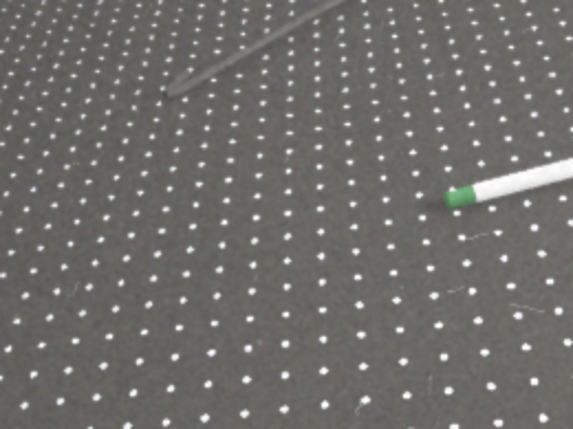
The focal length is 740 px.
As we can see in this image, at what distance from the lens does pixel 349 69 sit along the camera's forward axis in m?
0.47

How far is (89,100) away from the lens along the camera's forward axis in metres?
0.50

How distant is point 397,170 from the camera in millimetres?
390

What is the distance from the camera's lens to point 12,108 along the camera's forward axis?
1.691 feet

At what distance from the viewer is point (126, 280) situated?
1.222ft

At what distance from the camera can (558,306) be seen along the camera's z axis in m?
0.30
